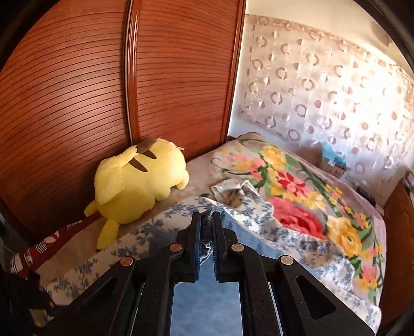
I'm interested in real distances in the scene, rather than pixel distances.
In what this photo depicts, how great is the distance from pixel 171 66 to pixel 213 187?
54.9cm

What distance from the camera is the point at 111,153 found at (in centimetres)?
57.0

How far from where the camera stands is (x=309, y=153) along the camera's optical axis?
152.8 cm

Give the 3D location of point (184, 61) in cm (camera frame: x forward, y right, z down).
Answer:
(57.6, -9.7, -51.5)

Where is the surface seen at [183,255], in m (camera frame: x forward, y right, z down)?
(0.073, -0.012, 0.040)

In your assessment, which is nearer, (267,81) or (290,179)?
(290,179)

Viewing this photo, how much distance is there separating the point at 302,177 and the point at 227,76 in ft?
2.624

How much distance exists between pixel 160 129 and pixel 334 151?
5.584 feet

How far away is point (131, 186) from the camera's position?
0.482 m

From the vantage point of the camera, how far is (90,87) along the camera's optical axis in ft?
1.228

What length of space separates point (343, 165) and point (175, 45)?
1735 millimetres

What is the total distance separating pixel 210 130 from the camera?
99.6cm

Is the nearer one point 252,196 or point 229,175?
point 252,196

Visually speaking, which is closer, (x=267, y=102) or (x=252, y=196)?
(x=252, y=196)

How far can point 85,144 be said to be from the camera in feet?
1.510

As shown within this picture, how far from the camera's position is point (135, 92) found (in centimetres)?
49.9

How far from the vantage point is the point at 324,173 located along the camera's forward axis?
3.088 ft
